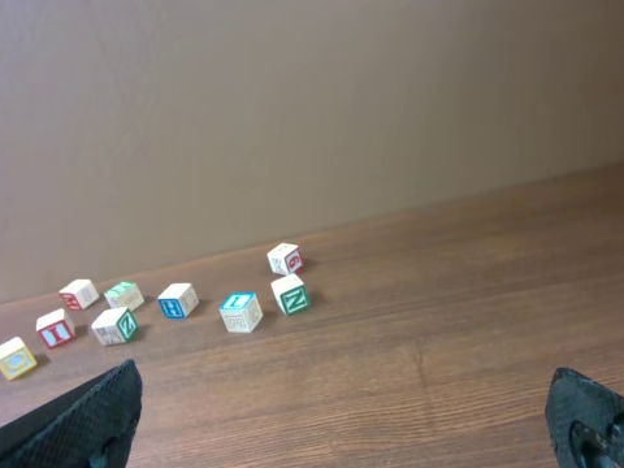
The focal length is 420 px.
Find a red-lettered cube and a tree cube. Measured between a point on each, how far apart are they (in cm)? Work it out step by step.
Red-lettered cube: pixel (284, 258), depth ≈ 52.2 cm
Tree cube: pixel (12, 356), depth ≈ 45.6 cm
Offset in the image plane ≈ 30.7 cm
Depth offset = 52.2 - 45.6 = 6.6 cm
Straight-line distance = √(offset in the image plane² + depth offset²) = √(30.7² + 6.6²) = 31.4 cm
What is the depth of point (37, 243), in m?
0.621
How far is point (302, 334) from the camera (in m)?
0.419
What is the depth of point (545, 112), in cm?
58.3
